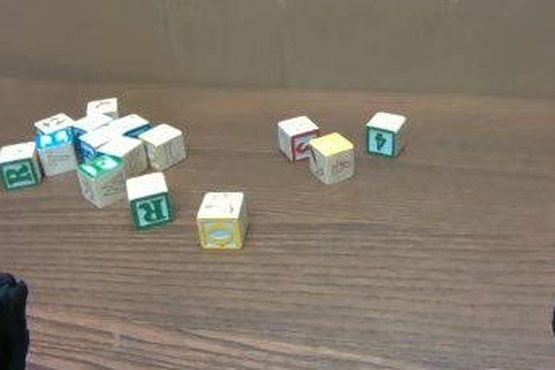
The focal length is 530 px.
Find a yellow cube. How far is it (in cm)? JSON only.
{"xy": [332, 151], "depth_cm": 44.4}
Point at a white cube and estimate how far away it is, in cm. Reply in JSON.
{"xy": [164, 138], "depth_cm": 48.4}
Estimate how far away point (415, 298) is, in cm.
33.3
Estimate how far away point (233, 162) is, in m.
0.495
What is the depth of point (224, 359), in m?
0.298
